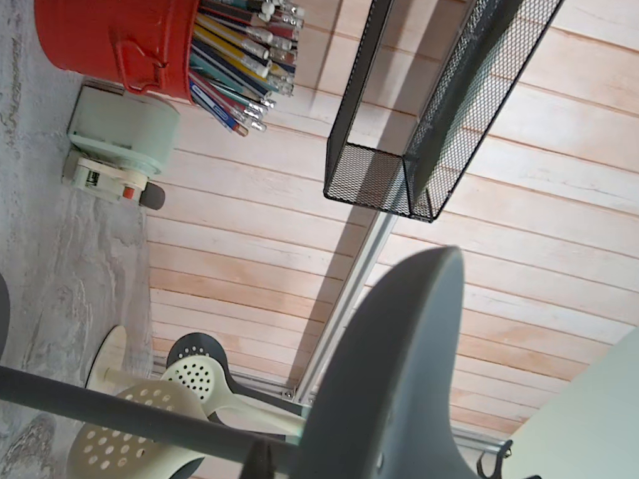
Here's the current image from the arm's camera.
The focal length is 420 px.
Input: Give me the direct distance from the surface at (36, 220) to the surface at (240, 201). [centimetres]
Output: 35.1 centimetres
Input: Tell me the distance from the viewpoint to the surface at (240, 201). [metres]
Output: 0.677 metres
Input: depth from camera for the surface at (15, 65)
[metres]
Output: 0.274 metres
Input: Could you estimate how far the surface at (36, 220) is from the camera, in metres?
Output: 0.347 metres
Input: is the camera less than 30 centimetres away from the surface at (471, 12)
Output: no
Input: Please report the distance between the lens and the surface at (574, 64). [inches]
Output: 19.3 inches
